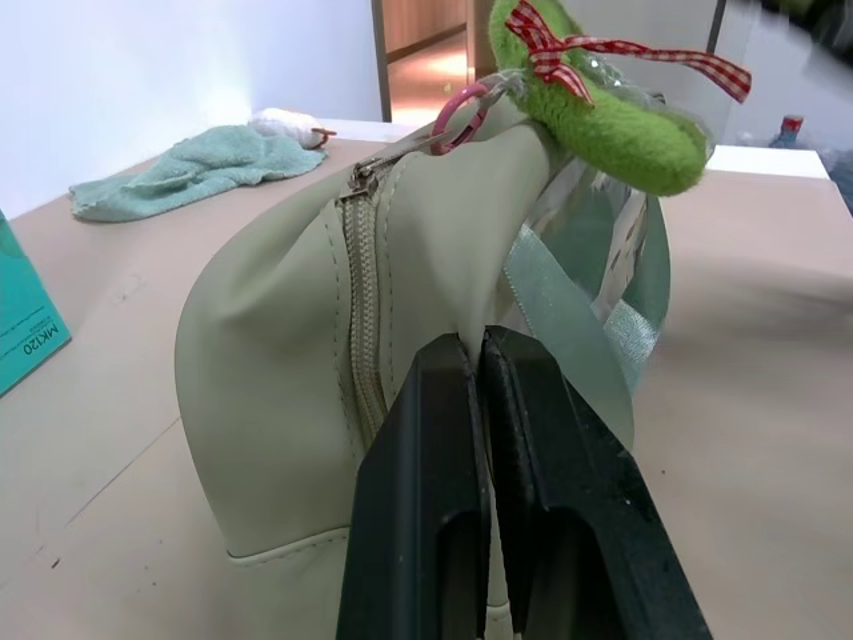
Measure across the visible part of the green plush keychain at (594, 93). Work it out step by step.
Actual size ≈ 5.8 cm
Edge pixels: (496, 59), (705, 132)
Size in the image = √((705 − 496)² + (132 − 59)²) = 221 px
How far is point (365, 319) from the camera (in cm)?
11.9
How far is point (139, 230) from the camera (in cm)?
49.9
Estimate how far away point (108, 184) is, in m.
0.56
